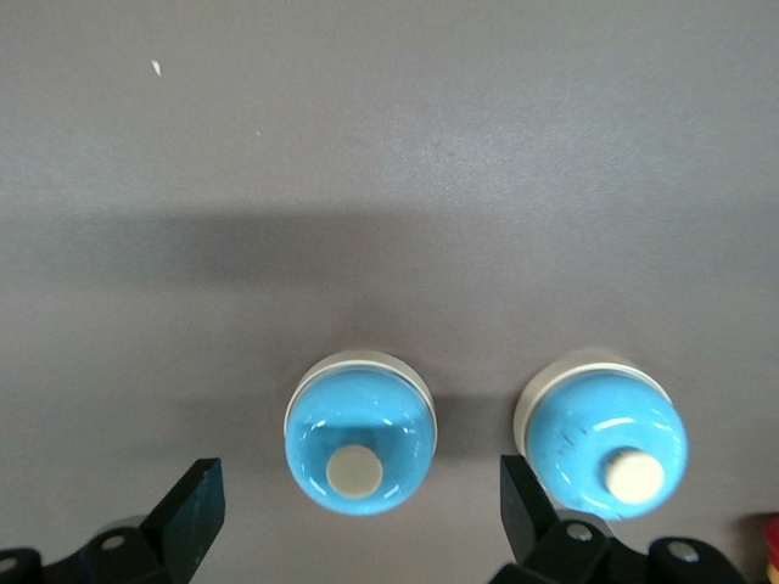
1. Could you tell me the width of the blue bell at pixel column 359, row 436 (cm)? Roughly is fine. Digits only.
6
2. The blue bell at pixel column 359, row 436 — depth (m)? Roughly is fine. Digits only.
0.17
